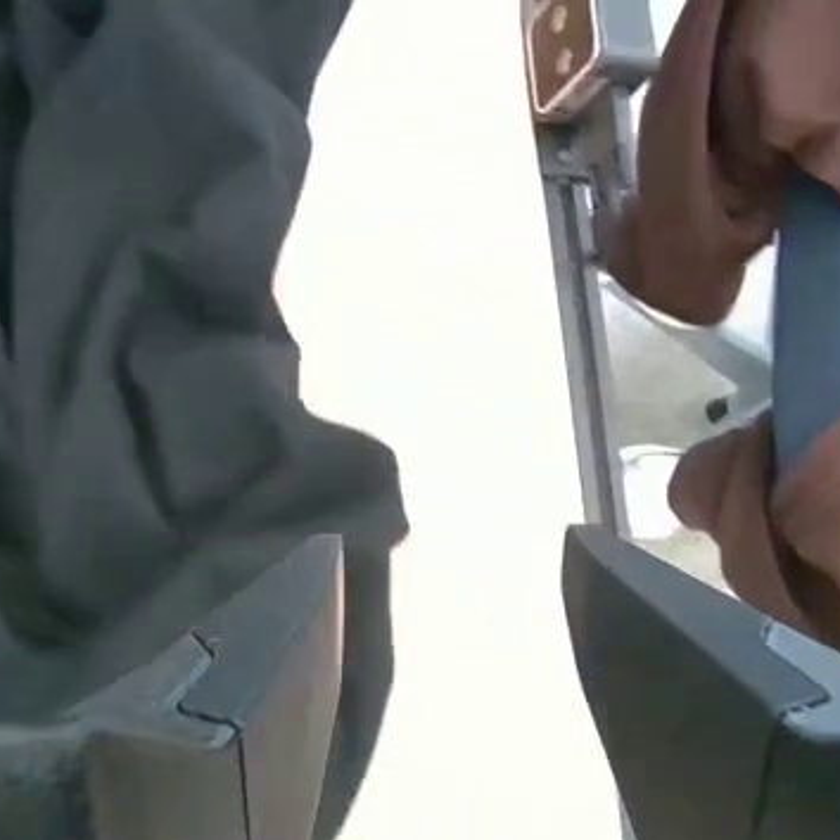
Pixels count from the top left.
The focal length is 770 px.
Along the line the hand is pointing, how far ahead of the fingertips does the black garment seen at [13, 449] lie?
0.110 m.

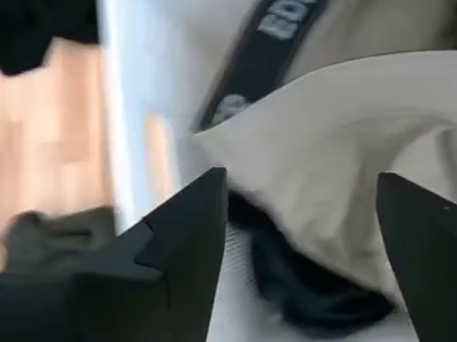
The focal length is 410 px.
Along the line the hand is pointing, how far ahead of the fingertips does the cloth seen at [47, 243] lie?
0.263 m.

